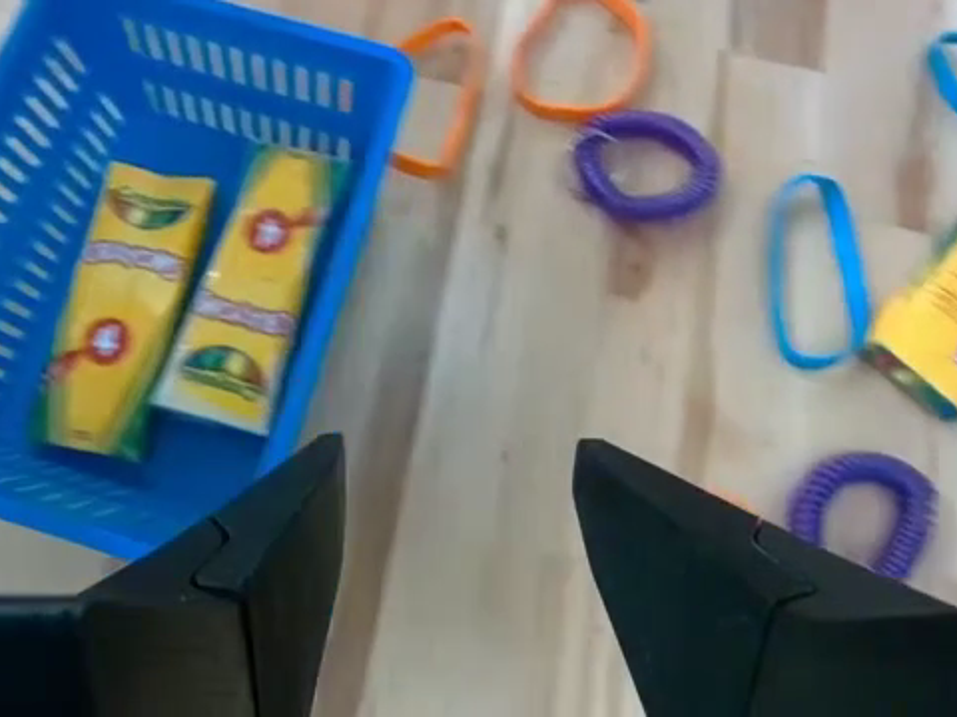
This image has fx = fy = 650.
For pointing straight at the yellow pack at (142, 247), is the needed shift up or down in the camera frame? Up
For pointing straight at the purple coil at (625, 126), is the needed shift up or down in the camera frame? Up
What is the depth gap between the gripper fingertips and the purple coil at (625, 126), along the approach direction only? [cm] 16.2 cm
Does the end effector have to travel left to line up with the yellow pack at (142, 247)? Yes
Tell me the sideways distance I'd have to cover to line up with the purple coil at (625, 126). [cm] Right 7.4 cm
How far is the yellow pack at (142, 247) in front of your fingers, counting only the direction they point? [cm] 11.1 cm
